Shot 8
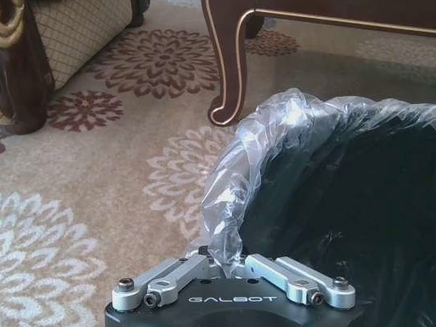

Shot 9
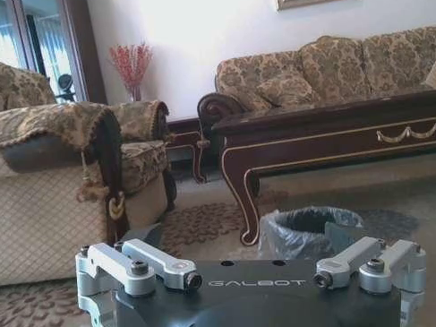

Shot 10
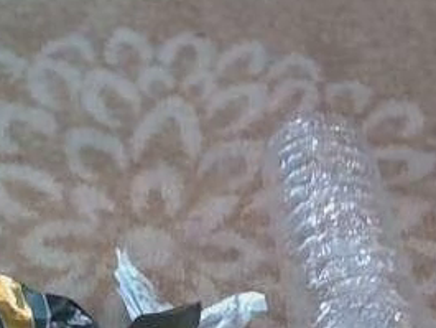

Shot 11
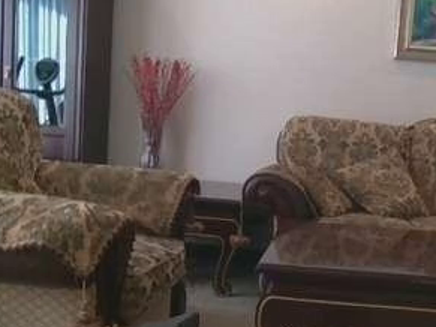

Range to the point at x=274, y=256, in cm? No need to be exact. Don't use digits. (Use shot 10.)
Thirty-five centimetres
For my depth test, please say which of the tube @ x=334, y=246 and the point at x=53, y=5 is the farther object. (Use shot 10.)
The point at x=53, y=5
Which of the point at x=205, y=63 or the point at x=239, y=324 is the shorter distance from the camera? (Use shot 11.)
The point at x=239, y=324
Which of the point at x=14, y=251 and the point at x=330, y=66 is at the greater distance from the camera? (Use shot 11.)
The point at x=330, y=66
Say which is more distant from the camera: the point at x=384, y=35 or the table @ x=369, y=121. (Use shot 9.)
The point at x=384, y=35
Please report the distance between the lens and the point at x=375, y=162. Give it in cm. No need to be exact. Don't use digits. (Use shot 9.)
Two hundred thirty-eight centimetres
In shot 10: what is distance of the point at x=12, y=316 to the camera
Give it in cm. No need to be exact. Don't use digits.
Twenty-nine centimetres
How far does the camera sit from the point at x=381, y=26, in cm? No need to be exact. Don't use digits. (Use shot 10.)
Fifty-three centimetres
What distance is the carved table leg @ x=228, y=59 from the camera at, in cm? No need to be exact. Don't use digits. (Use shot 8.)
Seventy-nine centimetres
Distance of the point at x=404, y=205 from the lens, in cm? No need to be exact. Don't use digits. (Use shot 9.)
One hundred fifty-seven centimetres
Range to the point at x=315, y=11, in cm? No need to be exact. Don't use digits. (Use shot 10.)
Fifty-five centimetres
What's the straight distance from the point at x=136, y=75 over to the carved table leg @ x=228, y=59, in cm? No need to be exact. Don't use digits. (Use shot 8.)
Forty-four centimetres
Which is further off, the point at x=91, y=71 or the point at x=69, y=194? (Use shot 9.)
The point at x=91, y=71
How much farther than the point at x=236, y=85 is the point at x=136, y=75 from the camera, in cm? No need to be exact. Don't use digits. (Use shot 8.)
Twenty-seven centimetres
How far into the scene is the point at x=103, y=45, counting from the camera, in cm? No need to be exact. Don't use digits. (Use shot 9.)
Three hundred thirty-nine centimetres
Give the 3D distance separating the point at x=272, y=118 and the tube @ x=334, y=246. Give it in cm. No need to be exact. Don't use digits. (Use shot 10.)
Fifteen centimetres
